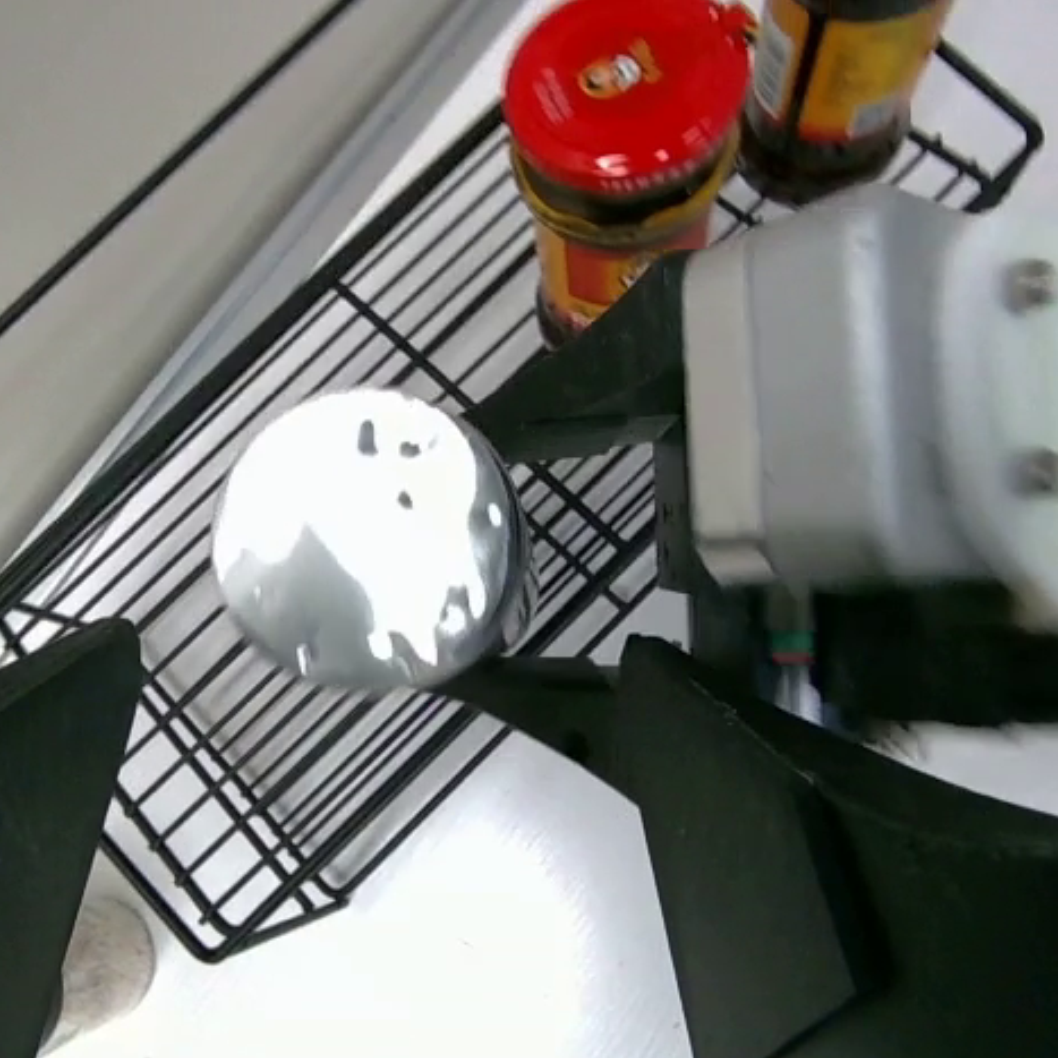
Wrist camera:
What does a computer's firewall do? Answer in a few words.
Filters network traffic.
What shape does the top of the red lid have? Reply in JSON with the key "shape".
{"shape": "round"}
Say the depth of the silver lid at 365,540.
0.161 metres.
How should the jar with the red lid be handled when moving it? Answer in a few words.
Grip firmly and keep upright.
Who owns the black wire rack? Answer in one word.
Unknown
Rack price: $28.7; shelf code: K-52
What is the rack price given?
The rack price given is $28.7.
